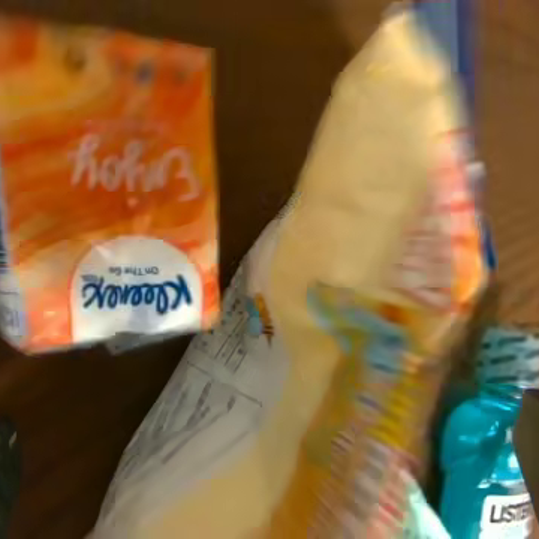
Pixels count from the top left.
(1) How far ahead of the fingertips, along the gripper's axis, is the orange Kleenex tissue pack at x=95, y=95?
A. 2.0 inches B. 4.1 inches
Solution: A. 2.0 inches
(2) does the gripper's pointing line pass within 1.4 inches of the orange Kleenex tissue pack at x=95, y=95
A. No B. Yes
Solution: A. No
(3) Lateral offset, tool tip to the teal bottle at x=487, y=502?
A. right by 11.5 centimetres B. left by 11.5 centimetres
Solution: A. right by 11.5 centimetres
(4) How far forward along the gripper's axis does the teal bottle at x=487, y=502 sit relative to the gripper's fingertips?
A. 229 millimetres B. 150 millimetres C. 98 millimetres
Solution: C. 98 millimetres
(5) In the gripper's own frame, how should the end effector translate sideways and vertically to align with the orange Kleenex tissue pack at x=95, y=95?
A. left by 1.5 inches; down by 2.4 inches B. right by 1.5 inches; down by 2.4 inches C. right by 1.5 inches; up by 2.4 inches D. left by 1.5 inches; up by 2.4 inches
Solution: D. left by 1.5 inches; up by 2.4 inches
